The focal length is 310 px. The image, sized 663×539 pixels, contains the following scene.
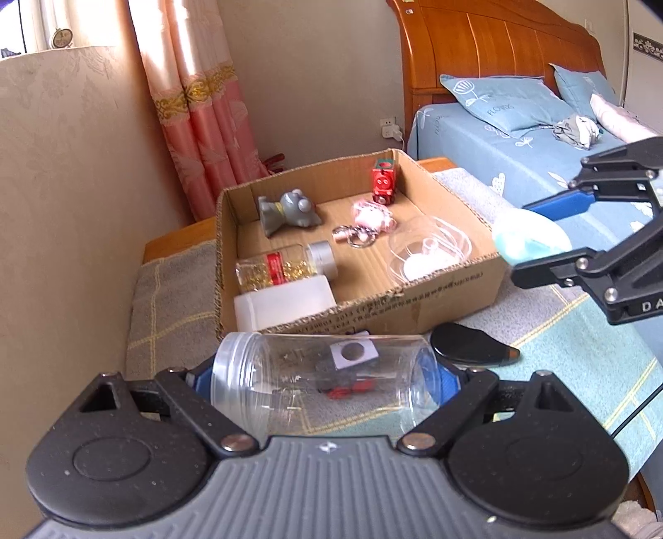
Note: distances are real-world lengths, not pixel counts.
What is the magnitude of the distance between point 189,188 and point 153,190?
12.5 cm

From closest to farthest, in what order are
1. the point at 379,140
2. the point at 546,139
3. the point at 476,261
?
the point at 476,261, the point at 546,139, the point at 379,140

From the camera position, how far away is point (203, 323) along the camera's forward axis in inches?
12.34

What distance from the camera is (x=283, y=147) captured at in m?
1.31

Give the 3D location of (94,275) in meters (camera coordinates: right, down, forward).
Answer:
(-0.267, -0.003, 0.281)

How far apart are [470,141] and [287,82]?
777 mm

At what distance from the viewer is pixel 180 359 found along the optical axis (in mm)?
286

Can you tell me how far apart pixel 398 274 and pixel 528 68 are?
5.429 ft

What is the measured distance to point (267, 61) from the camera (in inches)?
40.38

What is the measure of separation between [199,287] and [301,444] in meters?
0.33

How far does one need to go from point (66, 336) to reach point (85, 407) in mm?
217

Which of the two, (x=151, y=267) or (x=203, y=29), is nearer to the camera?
(x=151, y=267)

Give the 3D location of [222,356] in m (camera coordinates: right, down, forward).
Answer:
(-0.042, 0.031, 0.116)

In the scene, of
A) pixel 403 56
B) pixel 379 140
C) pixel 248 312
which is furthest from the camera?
pixel 379 140

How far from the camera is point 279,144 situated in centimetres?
129.4

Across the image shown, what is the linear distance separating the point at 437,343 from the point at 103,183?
0.46 m

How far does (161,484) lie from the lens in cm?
4.2

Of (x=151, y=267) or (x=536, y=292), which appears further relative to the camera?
(x=151, y=267)

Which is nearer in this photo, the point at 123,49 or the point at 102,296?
the point at 102,296

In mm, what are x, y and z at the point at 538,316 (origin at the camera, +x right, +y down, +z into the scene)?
(222, 41, 272)

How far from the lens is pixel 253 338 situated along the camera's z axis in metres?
0.13

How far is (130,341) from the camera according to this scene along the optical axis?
311mm

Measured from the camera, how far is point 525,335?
26.0 centimetres
